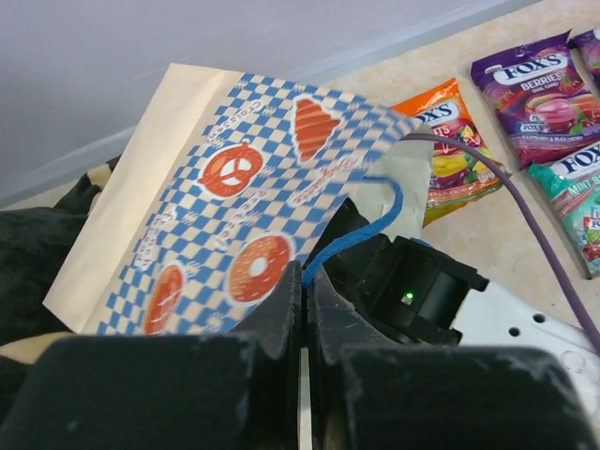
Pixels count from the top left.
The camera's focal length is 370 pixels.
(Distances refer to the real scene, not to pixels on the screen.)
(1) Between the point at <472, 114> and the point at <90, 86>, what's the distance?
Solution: Around 50.4 centimetres.
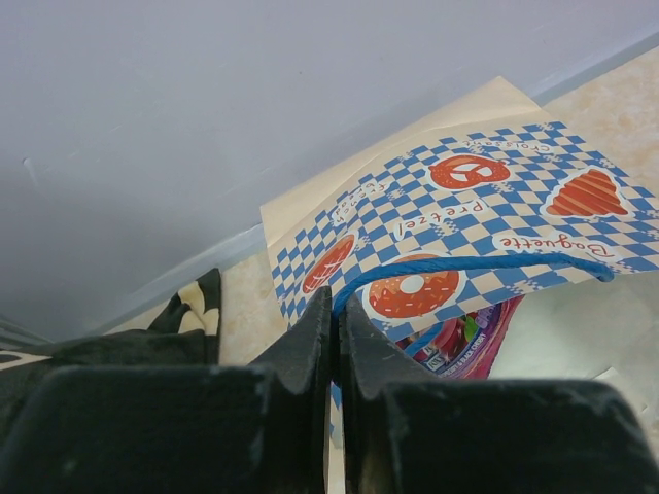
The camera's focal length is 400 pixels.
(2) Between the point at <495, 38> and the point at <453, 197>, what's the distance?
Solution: Around 32.5 centimetres.
